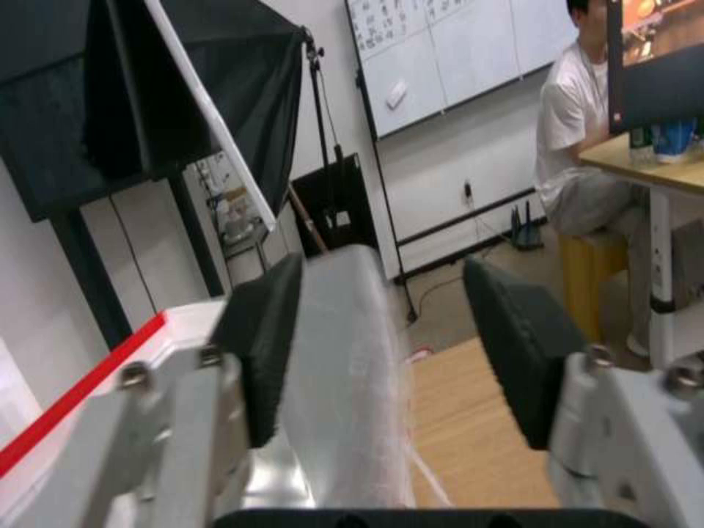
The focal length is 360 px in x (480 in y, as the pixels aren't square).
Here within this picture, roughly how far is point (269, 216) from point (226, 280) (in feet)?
1.96

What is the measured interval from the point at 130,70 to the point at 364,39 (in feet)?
5.26

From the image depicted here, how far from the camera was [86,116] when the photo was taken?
0.74m

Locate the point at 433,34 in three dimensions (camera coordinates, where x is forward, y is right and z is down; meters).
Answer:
(2.157, 0.484, -1.046)

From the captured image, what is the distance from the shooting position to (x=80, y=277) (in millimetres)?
760

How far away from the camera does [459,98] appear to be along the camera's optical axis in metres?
2.25

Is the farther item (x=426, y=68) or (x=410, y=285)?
(x=410, y=285)

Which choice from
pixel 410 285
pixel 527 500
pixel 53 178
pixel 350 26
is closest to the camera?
pixel 527 500

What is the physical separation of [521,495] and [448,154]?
7.965 feet

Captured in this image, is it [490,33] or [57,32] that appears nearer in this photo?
[57,32]

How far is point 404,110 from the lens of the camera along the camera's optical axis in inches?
88.98

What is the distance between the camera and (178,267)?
120.6cm

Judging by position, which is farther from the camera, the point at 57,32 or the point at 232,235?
the point at 232,235

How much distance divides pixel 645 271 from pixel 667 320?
0.46 meters

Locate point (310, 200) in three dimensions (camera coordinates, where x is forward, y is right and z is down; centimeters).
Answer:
(257.3, -31.1, -34.3)

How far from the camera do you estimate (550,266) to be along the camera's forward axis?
7.515 feet

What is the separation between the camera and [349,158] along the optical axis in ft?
8.21

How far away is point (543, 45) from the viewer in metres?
2.19

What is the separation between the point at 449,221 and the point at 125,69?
7.622 ft

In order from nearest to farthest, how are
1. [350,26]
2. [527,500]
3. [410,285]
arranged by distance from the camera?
[527,500] < [350,26] < [410,285]

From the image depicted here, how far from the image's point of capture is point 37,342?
0.70 m

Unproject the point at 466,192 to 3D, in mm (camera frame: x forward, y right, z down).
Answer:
(2711, 856, -408)

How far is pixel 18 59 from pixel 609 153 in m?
1.48
